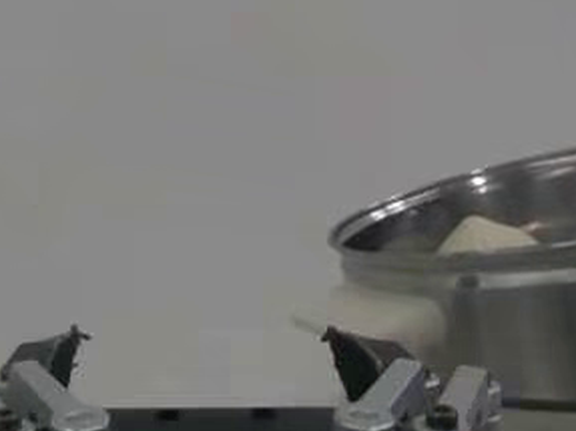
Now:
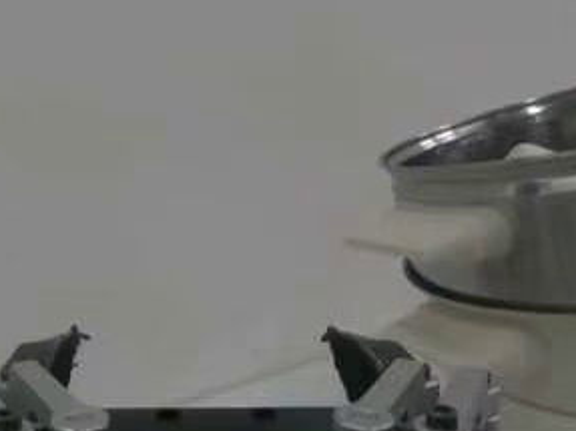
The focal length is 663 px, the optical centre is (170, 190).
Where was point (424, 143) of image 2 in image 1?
[375, 214]
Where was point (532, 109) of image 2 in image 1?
[479, 180]
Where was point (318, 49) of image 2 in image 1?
[282, 104]
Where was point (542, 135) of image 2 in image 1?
[491, 206]
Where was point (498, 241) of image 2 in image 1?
[434, 332]
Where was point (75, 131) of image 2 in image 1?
[39, 186]
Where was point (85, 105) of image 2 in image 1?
[49, 160]
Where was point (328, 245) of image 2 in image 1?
[294, 300]
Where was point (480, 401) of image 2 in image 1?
on the gripper
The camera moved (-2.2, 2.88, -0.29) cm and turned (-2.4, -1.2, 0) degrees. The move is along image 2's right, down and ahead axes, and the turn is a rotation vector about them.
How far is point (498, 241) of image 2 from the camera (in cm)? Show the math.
Same point in image 1: (434, 332)
Lens distortion: small
Without the rotation = (434, 332) rotated by (2.4, 1.2, 0) degrees = (448, 304)
Shift in y = 304 - 241 = 63 px
Pixels from centre = 304 - 190 = 114 px
Depth = (focal length · move down - pixels from centre · move ahead) / shift = (663 · 2.88 - 114 · (-0.29)) / 63 = (1909.44 - (-33.06)) / 63 = 1942.5 / 63 = 30.8 cm
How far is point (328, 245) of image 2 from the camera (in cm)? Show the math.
Same point in image 1: (294, 300)
Lens distortion: small
Without the rotation = (294, 300) rotated by (2.4, 1.2, 0) degrees = (308, 272)
Shift in y = 272 - 245 = 27 px
Pixels from centre = 272 - 190 = 82 px
Depth = (focal length · move down - pixels from centre · move ahead) / shift = (663 · 2.88 - 82 · (-0.29)) / 27 = (1909.44 - (-23.78)) / 27 = 1933.22 / 27 = 71.6 cm
